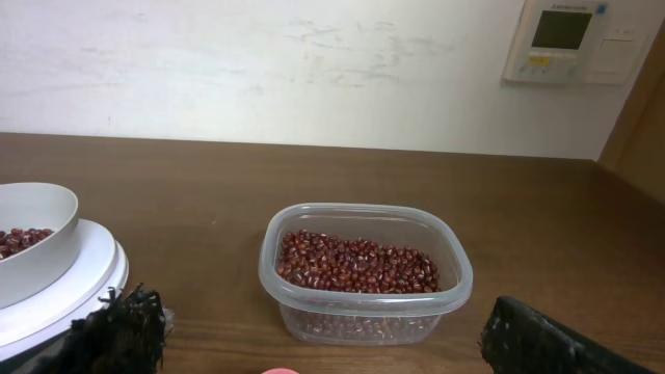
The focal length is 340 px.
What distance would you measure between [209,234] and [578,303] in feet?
1.289

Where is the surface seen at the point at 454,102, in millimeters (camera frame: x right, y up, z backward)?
(221, 149, -596)

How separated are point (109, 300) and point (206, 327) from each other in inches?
3.22

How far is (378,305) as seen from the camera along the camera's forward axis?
223mm

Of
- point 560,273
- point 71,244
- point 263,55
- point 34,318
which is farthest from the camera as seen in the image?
point 263,55

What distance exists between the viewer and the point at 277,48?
544mm

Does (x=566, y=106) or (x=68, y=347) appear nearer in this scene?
(x=68, y=347)

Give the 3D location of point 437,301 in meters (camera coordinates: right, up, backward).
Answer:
(0.073, -0.078, -0.228)

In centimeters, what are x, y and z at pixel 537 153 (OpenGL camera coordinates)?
(40.5, 6.5, -65.1)

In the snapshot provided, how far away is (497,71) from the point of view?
1.873ft

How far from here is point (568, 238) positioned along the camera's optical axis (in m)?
0.427

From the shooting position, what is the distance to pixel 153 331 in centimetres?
8.8

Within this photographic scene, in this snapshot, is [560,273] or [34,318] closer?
[34,318]

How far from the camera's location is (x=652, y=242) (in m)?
0.432

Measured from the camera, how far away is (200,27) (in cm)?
52.5

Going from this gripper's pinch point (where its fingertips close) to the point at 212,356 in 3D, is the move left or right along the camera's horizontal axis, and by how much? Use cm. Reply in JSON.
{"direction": "left", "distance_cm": 9.0}

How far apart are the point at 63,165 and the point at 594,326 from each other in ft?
2.273

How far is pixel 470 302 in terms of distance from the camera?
0.324 meters

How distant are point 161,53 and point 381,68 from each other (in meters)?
0.360

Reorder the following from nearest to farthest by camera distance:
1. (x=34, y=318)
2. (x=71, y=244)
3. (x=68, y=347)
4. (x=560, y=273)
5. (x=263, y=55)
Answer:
1. (x=68, y=347)
2. (x=34, y=318)
3. (x=71, y=244)
4. (x=560, y=273)
5. (x=263, y=55)

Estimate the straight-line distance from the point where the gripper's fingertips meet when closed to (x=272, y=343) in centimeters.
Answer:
20.5

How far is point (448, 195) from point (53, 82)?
66.6 centimetres

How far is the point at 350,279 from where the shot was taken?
28.1cm

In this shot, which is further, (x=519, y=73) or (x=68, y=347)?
(x=519, y=73)

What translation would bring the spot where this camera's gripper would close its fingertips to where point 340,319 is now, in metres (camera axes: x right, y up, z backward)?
(0.008, -0.061, -0.149)

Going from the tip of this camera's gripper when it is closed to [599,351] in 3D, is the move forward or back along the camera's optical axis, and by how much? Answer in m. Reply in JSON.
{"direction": "back", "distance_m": 0.032}

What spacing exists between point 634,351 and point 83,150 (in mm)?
747
